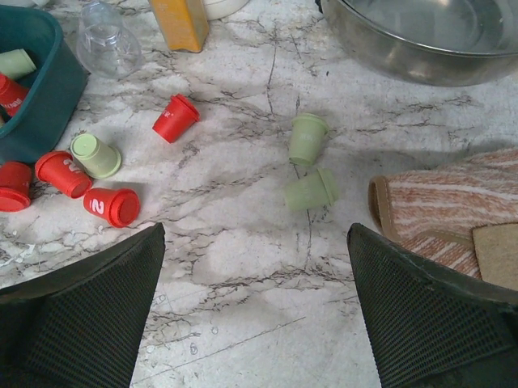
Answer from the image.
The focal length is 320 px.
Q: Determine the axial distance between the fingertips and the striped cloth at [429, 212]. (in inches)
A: Roughly 2.2 in ahead of the tips.
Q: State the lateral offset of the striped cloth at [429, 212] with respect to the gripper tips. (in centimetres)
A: About 12.7 cm to the right, I think.
